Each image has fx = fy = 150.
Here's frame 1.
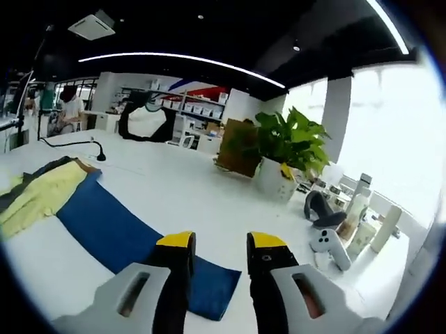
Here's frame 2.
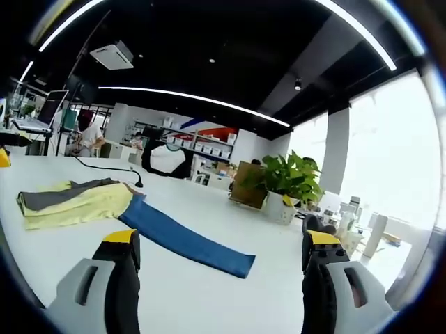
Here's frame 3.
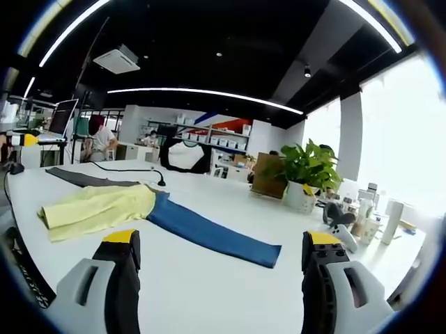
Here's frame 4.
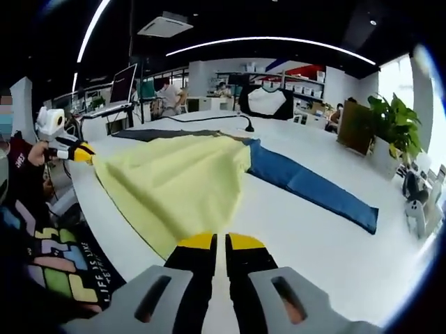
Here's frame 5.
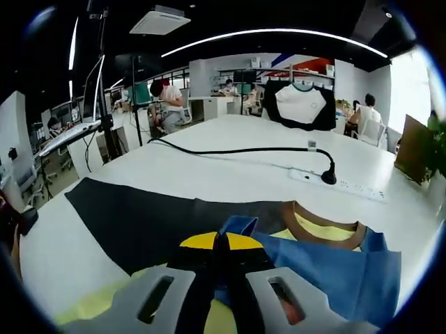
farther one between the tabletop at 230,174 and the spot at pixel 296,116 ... the spot at pixel 296,116
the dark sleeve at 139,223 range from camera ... 6.7 in
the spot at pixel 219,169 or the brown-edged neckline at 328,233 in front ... the brown-edged neckline at 328,233
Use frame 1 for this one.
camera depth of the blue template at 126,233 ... 7.1 in
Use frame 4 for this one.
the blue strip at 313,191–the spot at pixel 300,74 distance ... 212.3 in
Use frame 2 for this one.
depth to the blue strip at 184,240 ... 11.4 in
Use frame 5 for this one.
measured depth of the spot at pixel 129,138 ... 66.5 in
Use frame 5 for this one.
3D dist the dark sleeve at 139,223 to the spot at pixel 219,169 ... 7.4 in
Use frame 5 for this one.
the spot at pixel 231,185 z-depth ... 9.9 in
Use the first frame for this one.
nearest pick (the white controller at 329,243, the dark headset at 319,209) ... the white controller
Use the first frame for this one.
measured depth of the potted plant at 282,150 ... 19.3 in
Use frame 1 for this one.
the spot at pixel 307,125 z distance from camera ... 17.4 in
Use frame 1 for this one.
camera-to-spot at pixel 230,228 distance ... 11.4 in
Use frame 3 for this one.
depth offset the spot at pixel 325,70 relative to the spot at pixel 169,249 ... 59.3 in
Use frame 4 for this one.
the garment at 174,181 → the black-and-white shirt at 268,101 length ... 43.9 in
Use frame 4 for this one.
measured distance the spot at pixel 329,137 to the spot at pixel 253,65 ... 199.8 in
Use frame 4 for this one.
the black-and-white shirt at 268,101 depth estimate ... 42.7 in
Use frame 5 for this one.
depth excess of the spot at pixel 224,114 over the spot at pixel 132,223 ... 125.1 in
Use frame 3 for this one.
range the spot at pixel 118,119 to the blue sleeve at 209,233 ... 289.6 in
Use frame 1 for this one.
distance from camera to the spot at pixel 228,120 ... 29.2 in
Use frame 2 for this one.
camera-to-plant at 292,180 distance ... 24.5 in
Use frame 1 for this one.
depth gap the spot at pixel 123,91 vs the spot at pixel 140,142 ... 139.1 in
